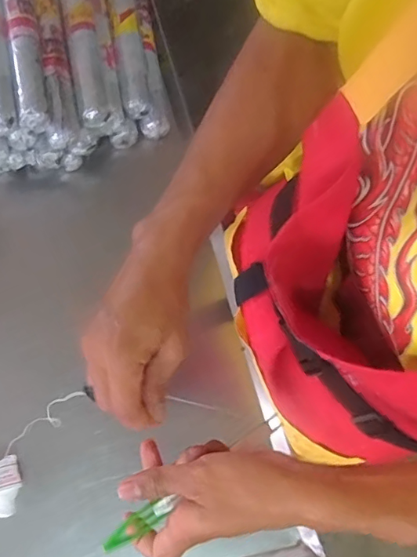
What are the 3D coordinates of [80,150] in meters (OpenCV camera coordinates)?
(-0.160, -0.150, 0.572)

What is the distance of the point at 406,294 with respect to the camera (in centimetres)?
31.4

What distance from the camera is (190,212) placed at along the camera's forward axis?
0.38 metres

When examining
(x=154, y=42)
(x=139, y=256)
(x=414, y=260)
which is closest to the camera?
(x=414, y=260)

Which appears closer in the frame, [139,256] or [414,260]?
[414,260]

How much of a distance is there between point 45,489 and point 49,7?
1.857 ft

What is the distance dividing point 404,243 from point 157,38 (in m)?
0.52

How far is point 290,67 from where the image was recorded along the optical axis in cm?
40.3

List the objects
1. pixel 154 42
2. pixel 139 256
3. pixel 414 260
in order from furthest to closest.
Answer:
pixel 154 42, pixel 139 256, pixel 414 260

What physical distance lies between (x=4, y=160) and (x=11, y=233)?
116mm

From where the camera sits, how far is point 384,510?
335mm

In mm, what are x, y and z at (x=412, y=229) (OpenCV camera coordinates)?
(108, -25, 312)

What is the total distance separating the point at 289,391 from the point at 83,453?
0.24 metres

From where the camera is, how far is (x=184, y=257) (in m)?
0.37

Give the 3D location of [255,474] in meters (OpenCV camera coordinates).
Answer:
(0.027, 0.134, 0.336)

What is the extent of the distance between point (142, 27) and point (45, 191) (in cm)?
24.3

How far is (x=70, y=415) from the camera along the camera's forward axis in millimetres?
543

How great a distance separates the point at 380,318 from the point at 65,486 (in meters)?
0.39

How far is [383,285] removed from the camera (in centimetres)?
32.5

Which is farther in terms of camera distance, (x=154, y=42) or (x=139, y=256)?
(x=154, y=42)

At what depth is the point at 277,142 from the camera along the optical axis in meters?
0.41

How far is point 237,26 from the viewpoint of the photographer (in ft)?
6.61
